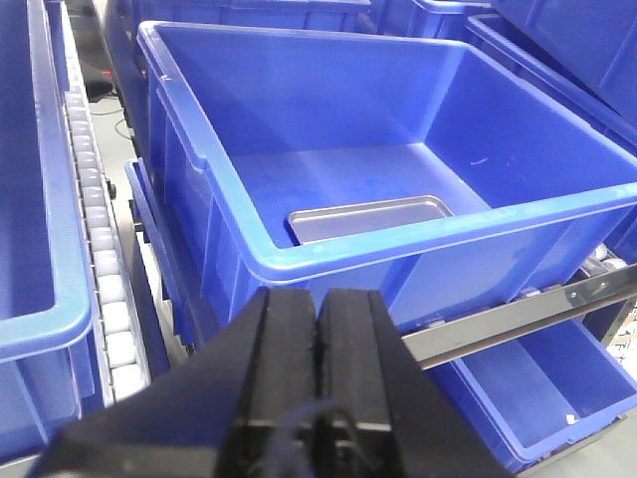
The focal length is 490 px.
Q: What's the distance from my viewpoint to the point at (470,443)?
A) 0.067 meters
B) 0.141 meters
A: A
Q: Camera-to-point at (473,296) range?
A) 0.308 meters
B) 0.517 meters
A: B
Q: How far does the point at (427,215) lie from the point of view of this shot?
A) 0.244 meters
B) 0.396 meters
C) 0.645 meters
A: C
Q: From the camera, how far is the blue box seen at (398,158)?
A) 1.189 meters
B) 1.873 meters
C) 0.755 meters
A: C
